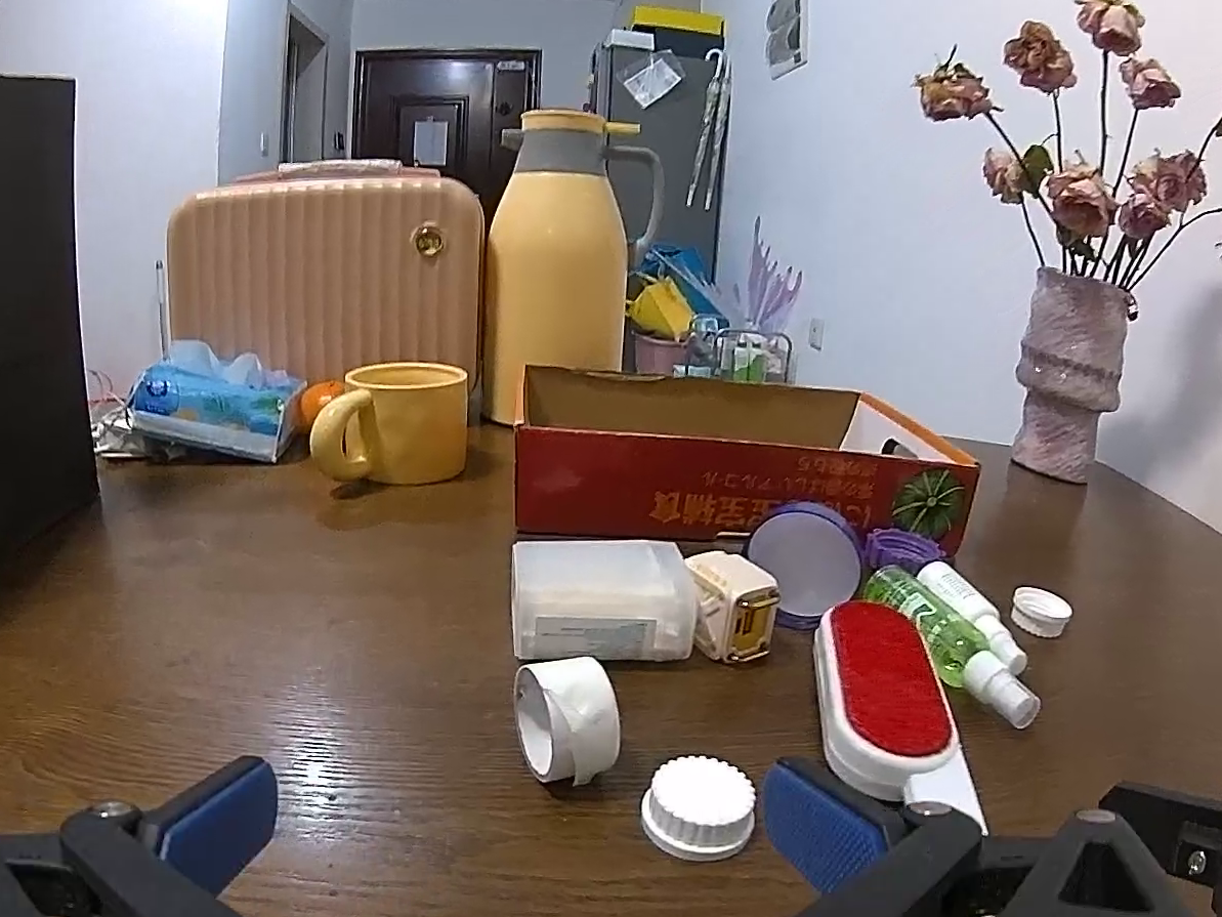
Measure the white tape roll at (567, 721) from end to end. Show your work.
True size ≈ 4.6 cm
Endpoints: (559, 660), (577, 785)
Size in the image = √((577 - 559)² + (785 - 660)²) = 126 px
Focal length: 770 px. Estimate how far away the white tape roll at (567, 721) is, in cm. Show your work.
Depth = focal length × true size / size in the image = 770 × 4.6 / 126 = 28.1 cm
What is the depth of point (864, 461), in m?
0.463
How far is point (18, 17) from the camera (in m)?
2.002
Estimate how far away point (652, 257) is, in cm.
273.2
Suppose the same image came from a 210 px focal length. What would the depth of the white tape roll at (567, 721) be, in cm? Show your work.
Depth = focal length × true size / size in the image = 210 × 4.6 / 126 = 7.7 cm
